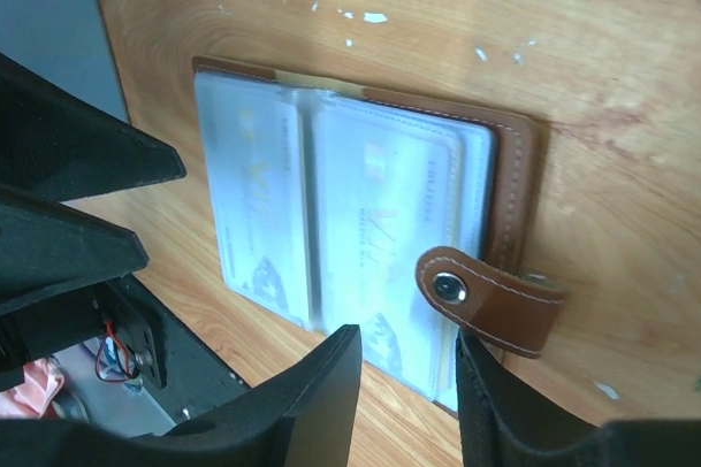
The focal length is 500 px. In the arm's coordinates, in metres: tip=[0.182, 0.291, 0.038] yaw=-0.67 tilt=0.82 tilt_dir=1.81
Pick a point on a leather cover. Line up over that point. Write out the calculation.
Leather cover: pixel (508, 313)
Where the gripper would land: (428, 323)
Offset right in the image ~ 0.031 m
Offset up in the image ~ 0.017 m
Image right, in the arm's axes = (cos(yaw), sin(yaw)) = (cos(-0.67), sin(-0.67)) = (0.784, -0.621)
Image up, in the arm's axes = (-sin(yaw), cos(yaw)) = (0.621, 0.784)
Move = offset right * image right + offset up * image up = 0.031 * (0.784, -0.621) + 0.017 * (0.621, 0.784) = (0.035, -0.006) m
Goal = tip + move = (0.182, 0.291) + (0.035, -0.006) = (0.217, 0.285) m
Distance to move = sqrt(0.035**2 + (-0.006)**2) = 0.036 m
Lined up already (within 0.02 m)? 0.036 >= 0.02, so no
